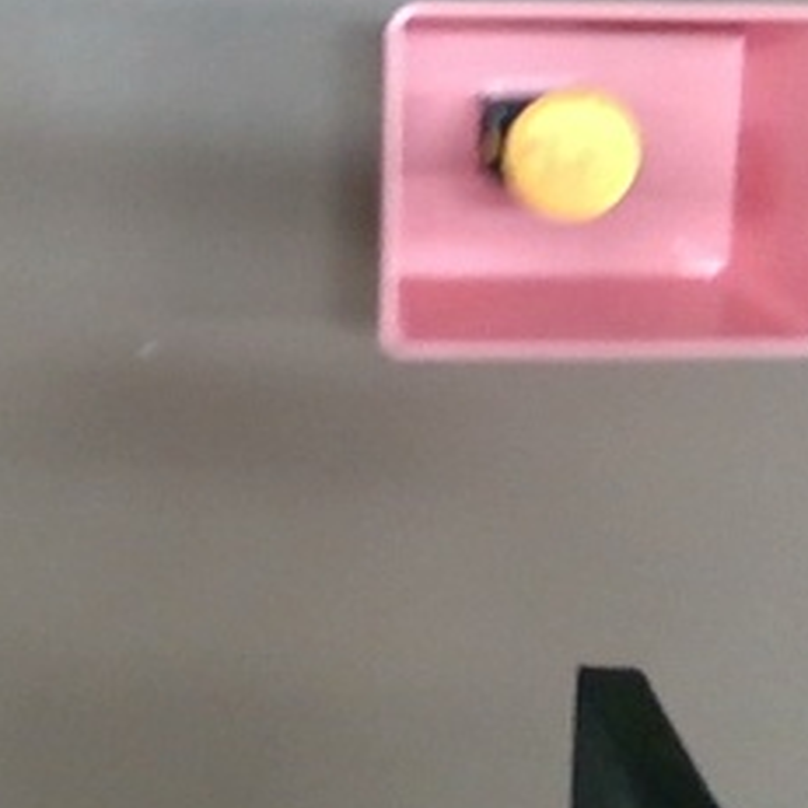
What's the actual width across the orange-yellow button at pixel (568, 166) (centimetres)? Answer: Approximately 4.1 cm.
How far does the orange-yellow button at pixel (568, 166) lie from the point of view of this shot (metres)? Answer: Estimated at 0.397 m.
